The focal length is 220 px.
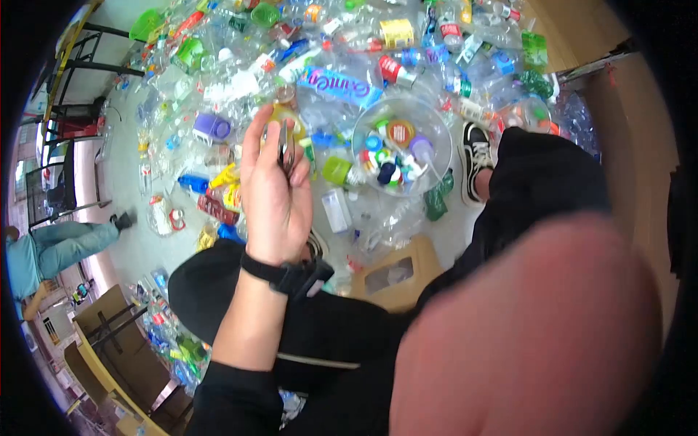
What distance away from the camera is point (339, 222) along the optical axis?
0.689 m

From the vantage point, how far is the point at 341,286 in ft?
2.499

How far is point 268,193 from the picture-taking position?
0.641ft

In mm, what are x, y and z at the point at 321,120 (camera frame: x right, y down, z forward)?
(-80, -317, 641)

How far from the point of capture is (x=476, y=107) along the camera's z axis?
0.514 m

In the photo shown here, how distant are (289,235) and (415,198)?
1.639ft

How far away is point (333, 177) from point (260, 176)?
470 millimetres

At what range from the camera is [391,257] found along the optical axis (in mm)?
699

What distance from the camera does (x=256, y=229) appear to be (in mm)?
199

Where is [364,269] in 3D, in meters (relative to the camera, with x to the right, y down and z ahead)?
(0.059, 0.155, 0.723)

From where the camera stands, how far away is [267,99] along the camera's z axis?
1.791ft

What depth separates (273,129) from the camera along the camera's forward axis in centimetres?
21.4

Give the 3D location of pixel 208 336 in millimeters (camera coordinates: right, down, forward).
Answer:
(-169, 140, 208)

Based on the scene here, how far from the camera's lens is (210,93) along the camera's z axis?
1.696ft
